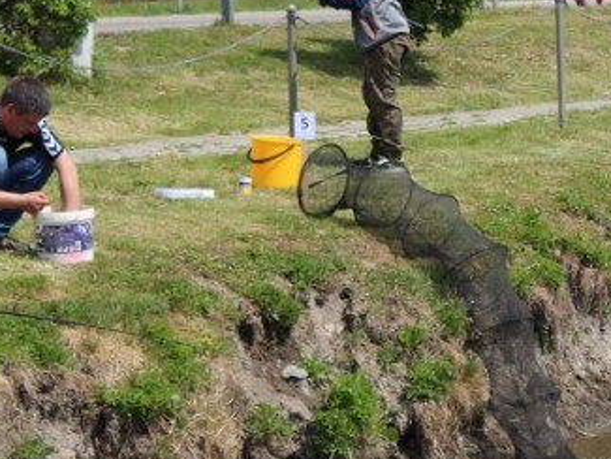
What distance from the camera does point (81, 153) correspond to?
633 inches

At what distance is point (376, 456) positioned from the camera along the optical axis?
452 inches

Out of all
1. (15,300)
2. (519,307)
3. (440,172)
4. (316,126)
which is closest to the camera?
(15,300)

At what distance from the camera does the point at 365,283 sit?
12143 millimetres

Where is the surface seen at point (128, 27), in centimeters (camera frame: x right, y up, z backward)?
(-162, 185, -2164)

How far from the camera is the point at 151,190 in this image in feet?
45.8

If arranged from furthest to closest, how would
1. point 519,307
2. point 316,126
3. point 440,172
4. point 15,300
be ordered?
point 316,126
point 440,172
point 519,307
point 15,300

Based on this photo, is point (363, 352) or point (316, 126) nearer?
point (363, 352)

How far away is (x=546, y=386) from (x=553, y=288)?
800 mm

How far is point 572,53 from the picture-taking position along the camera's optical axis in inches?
884

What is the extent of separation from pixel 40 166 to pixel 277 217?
5.90ft

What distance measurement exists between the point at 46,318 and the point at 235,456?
1.05 metres

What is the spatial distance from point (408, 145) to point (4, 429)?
7.10 meters

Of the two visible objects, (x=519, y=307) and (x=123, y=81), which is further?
(x=123, y=81)

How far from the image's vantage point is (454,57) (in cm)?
2162

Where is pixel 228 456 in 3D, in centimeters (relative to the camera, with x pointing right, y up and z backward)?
(-34, -100, -1049)

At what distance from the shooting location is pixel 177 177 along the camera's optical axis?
573 inches

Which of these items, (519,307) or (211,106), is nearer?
(519,307)

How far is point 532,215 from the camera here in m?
13.7

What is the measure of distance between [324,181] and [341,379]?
1.90 meters

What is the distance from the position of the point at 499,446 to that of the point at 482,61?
32.6 feet

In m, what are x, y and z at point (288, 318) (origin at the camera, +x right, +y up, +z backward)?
(-0.08, -0.44, -11.53)

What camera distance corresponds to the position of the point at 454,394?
12.0 m
